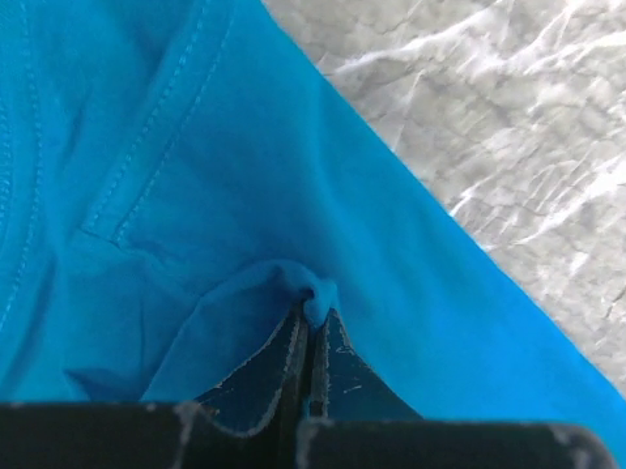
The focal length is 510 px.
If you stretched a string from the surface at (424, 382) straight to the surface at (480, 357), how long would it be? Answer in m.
0.027 meters
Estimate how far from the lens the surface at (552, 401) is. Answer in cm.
23.1 centimeters
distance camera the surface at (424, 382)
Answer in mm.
203 millimeters
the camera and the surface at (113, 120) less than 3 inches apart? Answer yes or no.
no
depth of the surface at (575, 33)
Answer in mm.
174 millimeters
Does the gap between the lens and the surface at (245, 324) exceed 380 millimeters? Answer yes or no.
no
